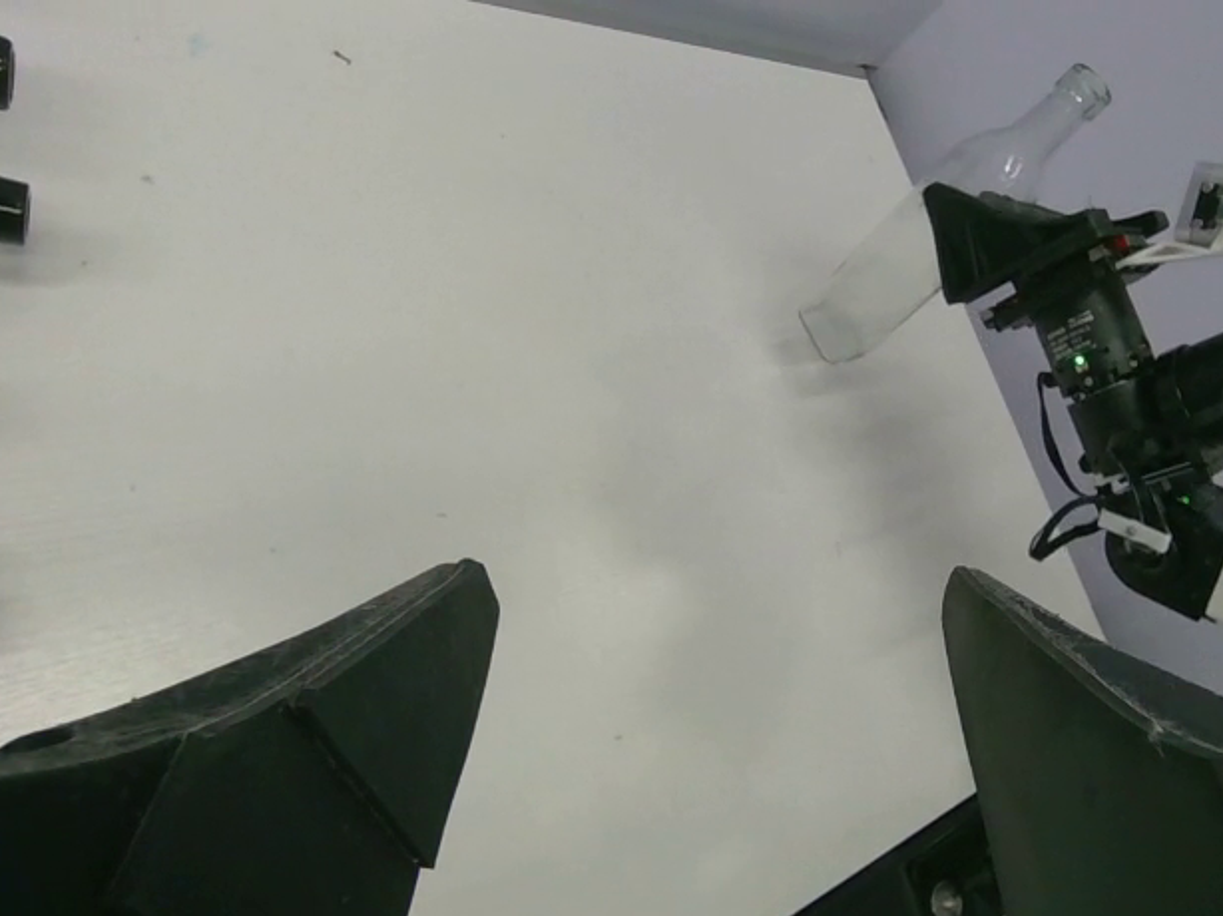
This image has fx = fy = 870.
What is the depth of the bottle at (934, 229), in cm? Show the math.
Physical size ≈ 27.8 cm
Edges: (815, 345), (1096, 74)
Size in pixels = sqrt((1096 - 815)^2 + (345 - 74)^2) = 390 px
Distance = focal length * physical size / size in pixels = 870 * 27.8 / 390 = 62.0 cm
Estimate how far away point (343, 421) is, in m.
0.491
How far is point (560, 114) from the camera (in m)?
0.669
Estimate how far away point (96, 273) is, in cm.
44.3
